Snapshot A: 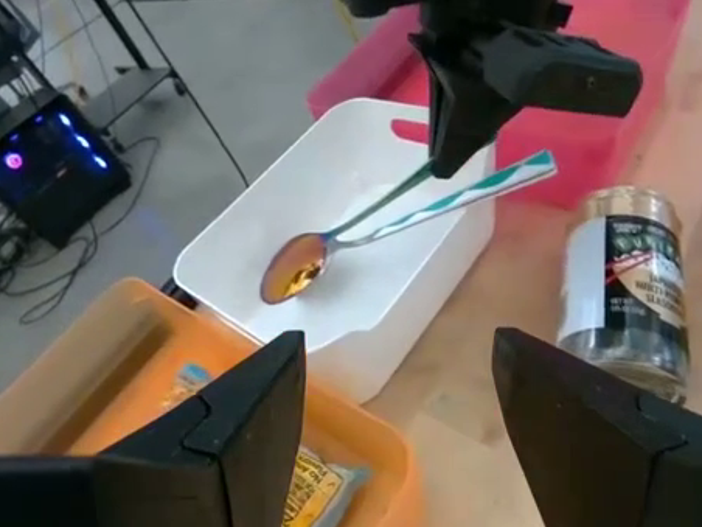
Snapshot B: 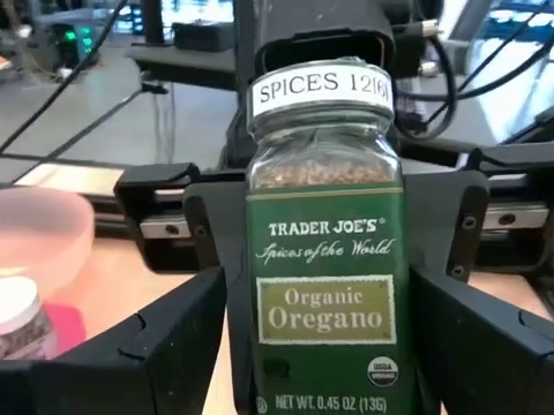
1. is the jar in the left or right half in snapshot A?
Right
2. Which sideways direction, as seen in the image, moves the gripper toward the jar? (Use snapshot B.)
Left
